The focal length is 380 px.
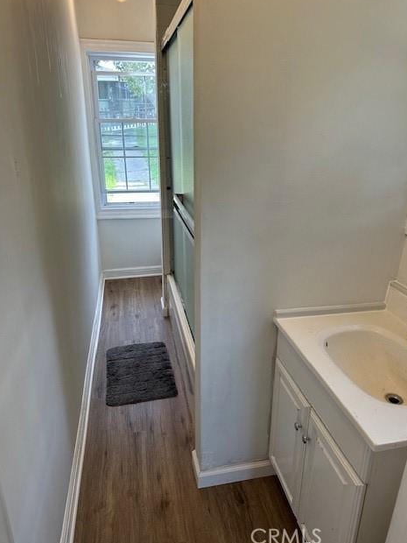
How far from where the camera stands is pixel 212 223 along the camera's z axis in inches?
54.6

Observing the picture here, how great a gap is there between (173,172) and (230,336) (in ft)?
5.38

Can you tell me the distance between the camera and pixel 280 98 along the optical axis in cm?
129

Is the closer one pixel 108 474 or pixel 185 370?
pixel 108 474

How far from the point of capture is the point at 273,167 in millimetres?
1366

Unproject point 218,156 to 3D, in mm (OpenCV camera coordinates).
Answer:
(52, -400, 1315)

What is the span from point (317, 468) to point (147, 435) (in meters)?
1.09

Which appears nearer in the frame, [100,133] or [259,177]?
[259,177]

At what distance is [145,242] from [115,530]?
3.00 metres

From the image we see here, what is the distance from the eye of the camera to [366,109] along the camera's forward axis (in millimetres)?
1354

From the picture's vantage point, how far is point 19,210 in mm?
1135

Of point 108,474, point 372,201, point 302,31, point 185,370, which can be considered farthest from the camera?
point 185,370

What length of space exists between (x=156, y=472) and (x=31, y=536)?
2.85 ft

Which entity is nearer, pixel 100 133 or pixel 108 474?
pixel 108 474

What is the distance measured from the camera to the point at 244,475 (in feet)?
5.94

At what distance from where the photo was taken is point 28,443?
1.10 meters

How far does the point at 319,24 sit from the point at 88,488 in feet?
6.93

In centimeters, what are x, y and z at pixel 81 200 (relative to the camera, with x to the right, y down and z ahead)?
(-88, -51, 275)

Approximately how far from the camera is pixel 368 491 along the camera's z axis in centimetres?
107

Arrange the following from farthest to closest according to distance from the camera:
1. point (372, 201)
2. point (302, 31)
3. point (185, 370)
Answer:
point (185, 370) > point (372, 201) > point (302, 31)

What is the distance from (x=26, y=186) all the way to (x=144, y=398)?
5.21 ft

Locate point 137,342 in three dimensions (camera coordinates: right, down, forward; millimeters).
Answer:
(-520, 558, 3005)

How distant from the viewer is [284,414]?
5.15 ft
